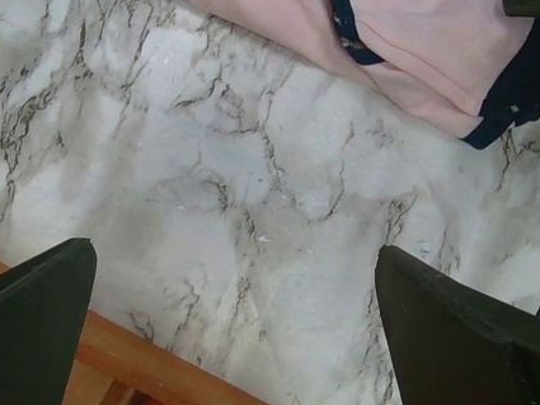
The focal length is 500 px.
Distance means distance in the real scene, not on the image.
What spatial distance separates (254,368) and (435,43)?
0.633 ft

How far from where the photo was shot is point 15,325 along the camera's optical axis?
0.099 m

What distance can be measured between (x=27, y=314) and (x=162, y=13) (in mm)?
185

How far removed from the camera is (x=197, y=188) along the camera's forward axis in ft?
0.833

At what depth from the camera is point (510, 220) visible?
0.300m

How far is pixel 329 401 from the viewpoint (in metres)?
0.277

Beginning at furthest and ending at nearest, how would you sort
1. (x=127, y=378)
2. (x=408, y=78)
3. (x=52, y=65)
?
(x=408, y=78) > (x=52, y=65) > (x=127, y=378)

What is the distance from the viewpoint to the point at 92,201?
24.2 centimetres

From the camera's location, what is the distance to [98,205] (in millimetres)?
242

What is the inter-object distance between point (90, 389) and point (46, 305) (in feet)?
0.490

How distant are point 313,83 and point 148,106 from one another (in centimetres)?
8.8

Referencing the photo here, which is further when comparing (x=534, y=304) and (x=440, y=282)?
(x=534, y=304)

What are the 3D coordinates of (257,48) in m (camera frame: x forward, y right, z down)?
(0.258, -0.007, -0.080)

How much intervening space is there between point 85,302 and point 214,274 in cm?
12.1

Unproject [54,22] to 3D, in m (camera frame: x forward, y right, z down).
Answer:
(0.233, -0.104, -0.087)

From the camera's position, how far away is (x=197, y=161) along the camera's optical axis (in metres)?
0.253

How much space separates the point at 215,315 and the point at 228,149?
0.285ft

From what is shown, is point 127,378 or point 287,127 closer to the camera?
point 127,378

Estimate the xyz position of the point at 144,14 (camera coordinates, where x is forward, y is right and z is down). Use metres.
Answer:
(0.243, -0.063, -0.094)

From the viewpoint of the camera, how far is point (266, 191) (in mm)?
263

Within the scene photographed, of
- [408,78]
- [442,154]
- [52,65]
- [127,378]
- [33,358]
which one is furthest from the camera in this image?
[442,154]

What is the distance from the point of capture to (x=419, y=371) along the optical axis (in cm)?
11.0
